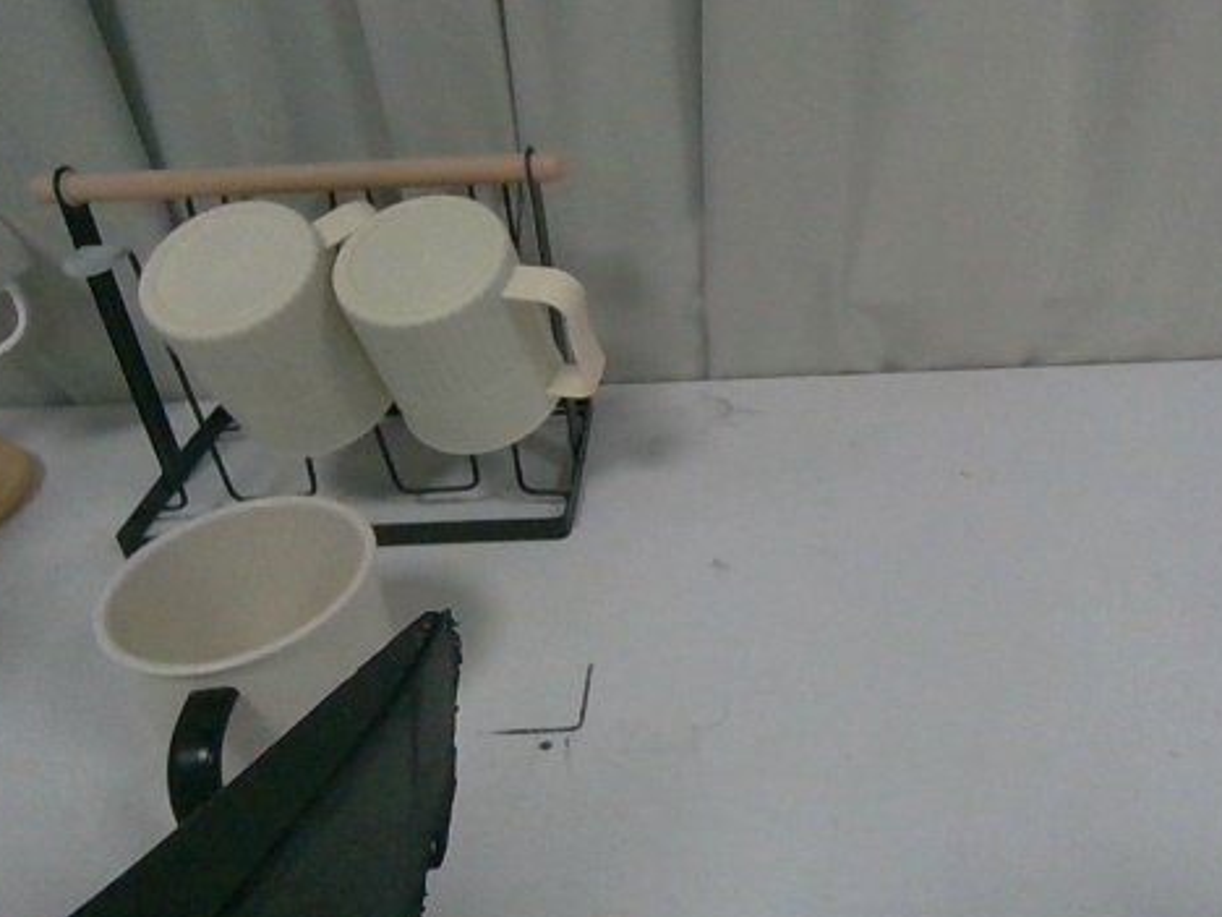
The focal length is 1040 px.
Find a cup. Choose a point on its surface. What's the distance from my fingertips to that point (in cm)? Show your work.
Where the fingertips would meet: pixel (837, 617), depth ≈ 10.0 cm
Cup: pixel (445, 306), depth ≈ 42.1 cm
Ahead = object depth - fingertip depth = 42.1 - 10.0 = 32.1 cm
Right of the fingertips ≈ -13.4 cm
Down from the fingertips ≈ -5.4 cm
Straight-line distance = √(ahead² + right² + down²) = √(32.1² + (-13.4)² + (-5.4)²) = 35.2 cm
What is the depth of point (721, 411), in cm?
62.1
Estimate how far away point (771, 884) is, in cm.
35.6
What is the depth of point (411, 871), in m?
0.087
